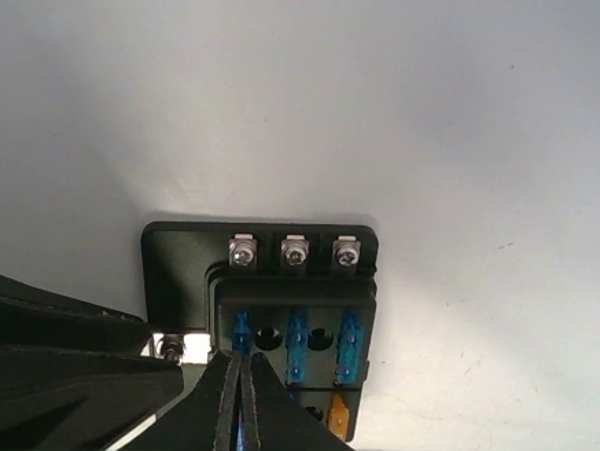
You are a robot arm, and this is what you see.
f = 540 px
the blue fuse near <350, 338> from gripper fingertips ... 34 mm
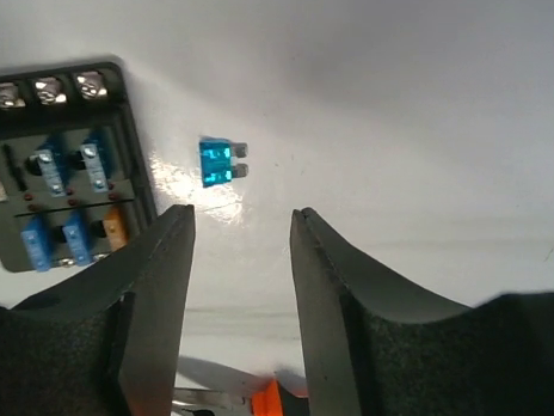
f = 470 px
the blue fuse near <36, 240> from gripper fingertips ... 73 mm
